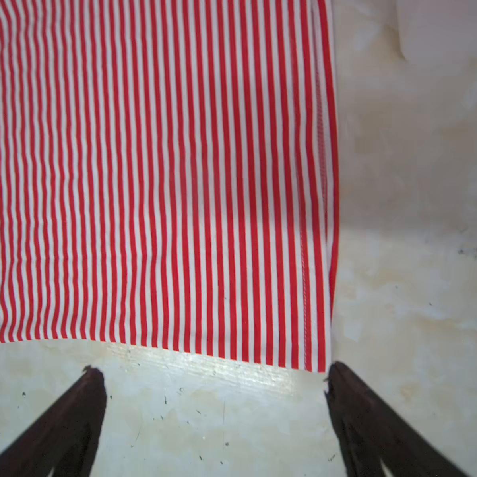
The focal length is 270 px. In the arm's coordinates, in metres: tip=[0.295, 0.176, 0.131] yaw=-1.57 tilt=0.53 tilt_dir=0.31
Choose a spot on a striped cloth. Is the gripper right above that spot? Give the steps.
Striped cloth: pixel (92, 153)
Spot straight below the gripper: (247, 305)
Gap right in the picture ≈ -0.138 m
Gap up in the picture ≈ 0.121 m
Picture right, in the arm's axes = (cos(yaw), sin(yaw)) = (cos(-1.57), sin(-1.57)) = (0.001, -1.000)
Picture up, in the arm's axes = (-sin(yaw), cos(yaw)) = (1.000, 0.001)
Move = gap right × picture right + gap up × picture up = -0.138 × (0.001, -1.000) + 0.121 × (1.000, 0.001) = (0.121, 0.138) m
Target = tip + move = (0.295, 0.176) + (0.121, 0.138) = (0.416, 0.314) m
Length of the move = √(0.121² + 0.138²) = 0.184 m
Lined up (within 0.02 m)? 0.184 ≥ 0.02, so no
